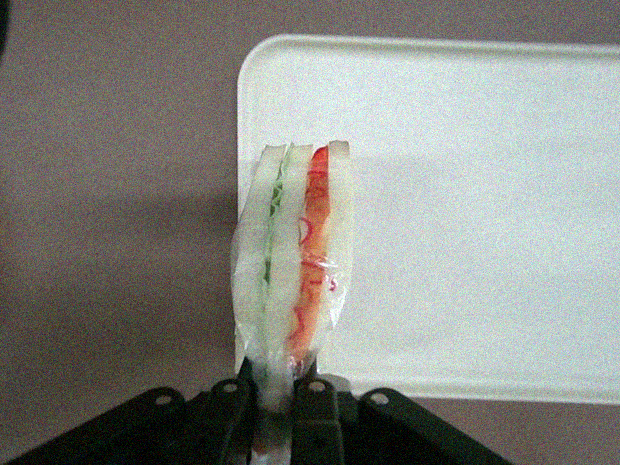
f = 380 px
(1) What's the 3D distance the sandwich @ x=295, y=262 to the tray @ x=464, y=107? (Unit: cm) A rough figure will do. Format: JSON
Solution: {"estimate_cm": 19}
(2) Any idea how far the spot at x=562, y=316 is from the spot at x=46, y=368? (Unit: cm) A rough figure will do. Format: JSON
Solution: {"estimate_cm": 43}
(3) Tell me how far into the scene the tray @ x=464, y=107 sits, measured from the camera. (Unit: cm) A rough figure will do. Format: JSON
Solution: {"estimate_cm": 27}
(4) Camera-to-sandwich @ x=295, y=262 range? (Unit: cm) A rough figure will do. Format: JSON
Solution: {"estimate_cm": 15}
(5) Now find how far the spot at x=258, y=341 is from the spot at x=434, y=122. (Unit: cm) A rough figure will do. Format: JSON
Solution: {"estimate_cm": 21}
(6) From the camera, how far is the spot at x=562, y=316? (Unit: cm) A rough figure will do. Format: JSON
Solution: {"estimate_cm": 30}
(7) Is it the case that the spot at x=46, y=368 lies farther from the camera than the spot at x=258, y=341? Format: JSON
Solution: {"estimate": true}
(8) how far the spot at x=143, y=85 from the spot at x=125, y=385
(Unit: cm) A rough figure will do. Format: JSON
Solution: {"estimate_cm": 25}
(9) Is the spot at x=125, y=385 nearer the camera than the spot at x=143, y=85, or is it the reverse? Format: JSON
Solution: {"estimate": "spot at x=143, y=85"}
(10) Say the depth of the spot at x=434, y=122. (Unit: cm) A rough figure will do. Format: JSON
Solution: {"estimate_cm": 27}
